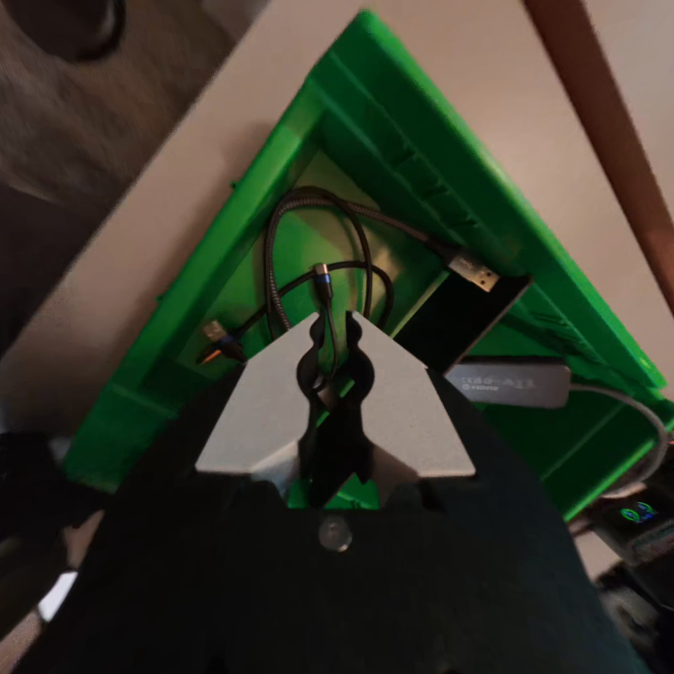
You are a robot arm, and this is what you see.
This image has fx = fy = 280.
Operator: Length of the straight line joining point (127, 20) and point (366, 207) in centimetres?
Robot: 96.3 cm.
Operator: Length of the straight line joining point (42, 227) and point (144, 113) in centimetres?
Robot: 62.8 cm.
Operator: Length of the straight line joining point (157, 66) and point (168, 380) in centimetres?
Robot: 92.3 cm.
